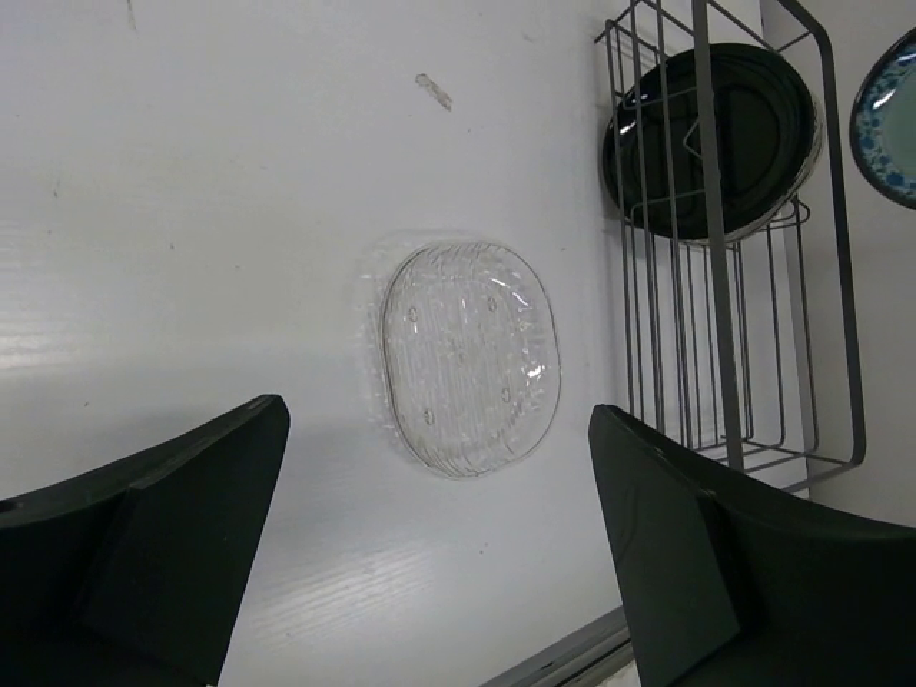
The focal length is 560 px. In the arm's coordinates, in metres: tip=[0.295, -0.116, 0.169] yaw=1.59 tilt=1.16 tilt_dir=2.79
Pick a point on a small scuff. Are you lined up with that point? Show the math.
Small scuff: at (424, 82)
Spot straight below the gripper: (237, 418)
Gap right in the picture ~ 0.100 m
Gap up in the picture ~ 0.215 m
Picture right, in the arm's axes = (cos(yaw), sin(yaw)) = (cos(1.59), sin(1.59)) = (-0.019, 1.000)
Picture up, in the arm's axes = (-sin(yaw), cos(yaw)) = (-1.000, -0.019)
Move = gap right * picture right + gap up * picture up = 0.100 * (-0.019, 1.000) + 0.215 * (-1.000, -0.019) = (-0.217, 0.096) m
Goal = tip + move = (0.295, -0.116) + (-0.217, 0.096) = (0.078, -0.020) m
Distance to move = sqrt((-0.217)**2 + 0.096**2) = 0.237 m
Lined up (within 0.02 m)? 0.237 >= 0.02, so no
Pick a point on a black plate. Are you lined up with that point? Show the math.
Black plate: at (765, 106)
Spot straight below the gripper: (237, 418)
Gap right in the picture ~ 0.316 m
Gap up in the picture ~ 0.228 m
Picture right, in the arm's axes = (cos(yaw), sin(yaw)) = (cos(1.59), sin(1.59)) = (-0.019, 1.000)
Picture up, in the arm's axes = (-sin(yaw), cos(yaw)) = (-1.000, -0.019)
Move = gap right * picture right + gap up * picture up = 0.316 * (-0.019, 1.000) + 0.228 * (-1.000, -0.019) = (-0.234, 0.312) m
Goal = tip + move = (0.295, -0.116) + (-0.234, 0.312) = (0.061, 0.196) m
Distance to move = sqrt((-0.234)**2 + 0.312**2) = 0.390 m
Lined up (within 0.02 m)? 0.390 >= 0.02, so no
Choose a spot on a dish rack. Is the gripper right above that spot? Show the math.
Dish rack: at (730, 375)
Spot straight below the gripper: (237, 418)
Gap right in the picture ~ 0.270 m
Gap up in the picture ~ 0.031 m
Picture right, in the arm's axes = (cos(yaw), sin(yaw)) = (cos(1.59), sin(1.59)) = (-0.019, 1.000)
Picture up, in the arm's axes = (-sin(yaw), cos(yaw)) = (-1.000, -0.019)
Move = gap right * picture right + gap up * picture up = 0.270 * (-0.019, 1.000) + 0.031 * (-1.000, -0.019) = (-0.036, 0.269) m
Goal = tip + move = (0.295, -0.116) + (-0.036, 0.269) = (0.259, 0.153) m
Distance to move = sqrt((-0.036)**2 + 0.269**2) = 0.271 m
Lined up (within 0.02 m)? 0.271 >= 0.02, so no
